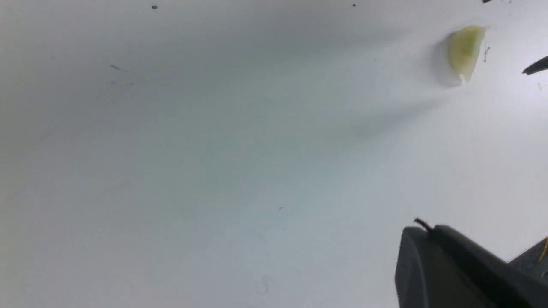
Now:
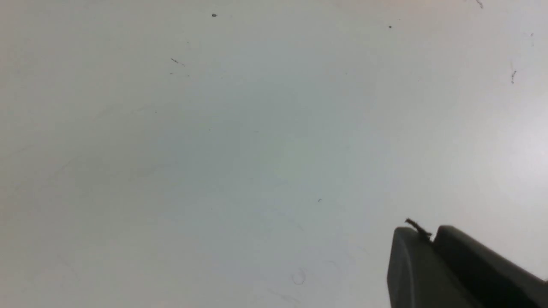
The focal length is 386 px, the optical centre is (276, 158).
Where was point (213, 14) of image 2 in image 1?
[153, 6]
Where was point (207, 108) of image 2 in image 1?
[155, 121]
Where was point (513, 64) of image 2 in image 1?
[484, 41]
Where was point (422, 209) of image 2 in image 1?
[382, 208]
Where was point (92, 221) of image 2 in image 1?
[48, 252]
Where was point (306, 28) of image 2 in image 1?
[258, 16]
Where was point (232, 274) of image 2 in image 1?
[194, 291]
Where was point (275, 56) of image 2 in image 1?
[225, 53]
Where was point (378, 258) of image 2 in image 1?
[337, 261]
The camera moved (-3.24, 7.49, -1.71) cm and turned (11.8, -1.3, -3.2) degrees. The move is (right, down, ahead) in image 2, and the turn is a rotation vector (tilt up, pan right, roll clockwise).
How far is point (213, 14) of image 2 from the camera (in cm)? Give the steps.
Same point in image 1: (153, 6)
Lens distortion: small
Corrected for the turn = (153, 6) rotated by (-11.8, 1.3, 3.2) degrees = (175, 87)
Disparity in y = 87 − 14 = 73 px
Pixels from centre = 87 − 158 = -71 px
Depth = (focal length × move down − pixels from centre × move ahead) / disparity = (386 × 7.49 − (-71) × (-1.71)) / 73 = (2891.14 − 121.41) / 73 = 2769.73 / 73 = 37.9 cm
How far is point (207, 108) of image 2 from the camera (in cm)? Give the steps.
Same point in image 1: (155, 121)
Lens distortion: small
Corrected for the turn = (155, 121) rotated by (-11.8, 1.3, 3.2) degrees = (165, 194)
Disparity in y = 194 − 108 = 86 px
Pixels from centre = 194 − 158 = 36 px
Depth = (focal length × move down − pixels from centre × move ahead) / disparity = (386 × 7.49 − 36 × (-1.71)) / 86 = (2891.14 − (-61.56)) / 86 = 2952.7 / 86 = 34.3 cm
